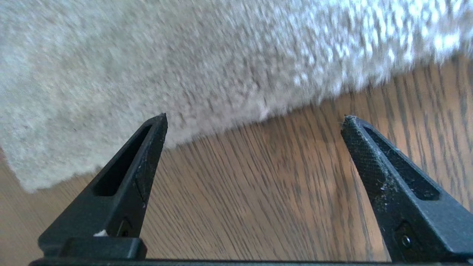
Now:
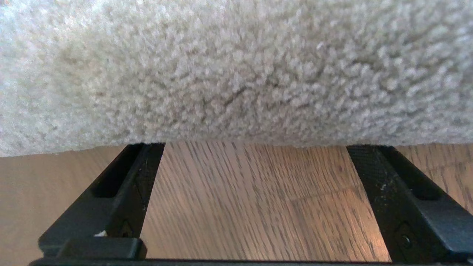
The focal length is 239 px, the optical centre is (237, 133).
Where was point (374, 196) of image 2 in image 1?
on the gripper
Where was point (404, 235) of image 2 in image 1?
on the gripper
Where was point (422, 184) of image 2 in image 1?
on the gripper
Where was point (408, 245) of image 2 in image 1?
on the gripper
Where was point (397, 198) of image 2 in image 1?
on the gripper
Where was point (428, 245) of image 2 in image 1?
on the gripper
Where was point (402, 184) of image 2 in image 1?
on the gripper
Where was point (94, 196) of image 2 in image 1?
on the gripper
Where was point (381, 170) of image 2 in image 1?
on the gripper
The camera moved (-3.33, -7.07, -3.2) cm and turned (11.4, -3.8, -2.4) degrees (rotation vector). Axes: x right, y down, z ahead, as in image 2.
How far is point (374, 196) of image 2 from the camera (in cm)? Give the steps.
Match in image 1: it moves with the camera, so can't triangulate
Depth ≈ 8.7 cm
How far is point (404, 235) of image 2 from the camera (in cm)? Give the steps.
Match in image 1: it moves with the camera, so can't triangulate
Depth ≈ 7.1 cm
